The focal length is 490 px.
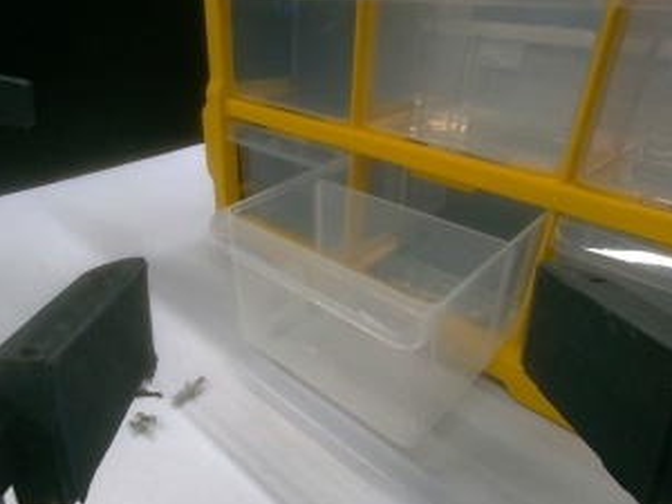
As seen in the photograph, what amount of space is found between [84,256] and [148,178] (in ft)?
0.564

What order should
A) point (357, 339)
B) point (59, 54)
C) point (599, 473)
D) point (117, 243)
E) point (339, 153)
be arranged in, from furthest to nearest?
point (59, 54) > point (117, 243) > point (339, 153) > point (599, 473) > point (357, 339)

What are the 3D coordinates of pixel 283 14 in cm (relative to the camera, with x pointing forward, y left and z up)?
(30.8, 3.4, 15.2)

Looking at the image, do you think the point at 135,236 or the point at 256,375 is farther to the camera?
the point at 135,236

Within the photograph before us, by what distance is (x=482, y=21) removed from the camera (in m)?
0.232

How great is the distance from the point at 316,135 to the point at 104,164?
14.78 inches

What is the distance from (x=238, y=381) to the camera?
0.894 ft

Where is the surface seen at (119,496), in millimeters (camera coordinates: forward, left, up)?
(208, 96, -109)

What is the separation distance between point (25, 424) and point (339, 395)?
0.181 m

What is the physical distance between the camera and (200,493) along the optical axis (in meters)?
0.212

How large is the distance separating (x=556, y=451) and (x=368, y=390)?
107mm

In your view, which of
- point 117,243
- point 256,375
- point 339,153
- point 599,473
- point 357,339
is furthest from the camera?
point 117,243

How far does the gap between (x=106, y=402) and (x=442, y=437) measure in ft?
0.684

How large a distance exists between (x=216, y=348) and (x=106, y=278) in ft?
0.730

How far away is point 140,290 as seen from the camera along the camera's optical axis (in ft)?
0.281

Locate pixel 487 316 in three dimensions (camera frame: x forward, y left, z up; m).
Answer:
(0.219, -0.065, -0.028)

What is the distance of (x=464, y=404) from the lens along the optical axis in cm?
27.0

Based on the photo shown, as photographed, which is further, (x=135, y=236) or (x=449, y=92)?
(x=135, y=236)

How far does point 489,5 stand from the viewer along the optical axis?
0.747 feet

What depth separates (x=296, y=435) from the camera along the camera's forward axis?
0.798 ft

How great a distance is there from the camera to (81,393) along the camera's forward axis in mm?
66

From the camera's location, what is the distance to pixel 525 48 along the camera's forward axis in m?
0.223

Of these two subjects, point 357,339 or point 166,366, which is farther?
point 166,366
